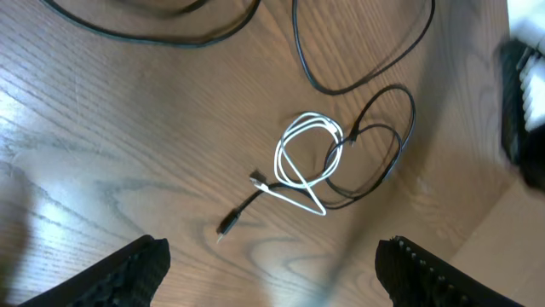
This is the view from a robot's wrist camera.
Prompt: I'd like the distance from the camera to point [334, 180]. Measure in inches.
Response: approximately 17.0 in

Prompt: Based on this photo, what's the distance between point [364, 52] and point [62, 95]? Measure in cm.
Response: approximately 32.5 cm

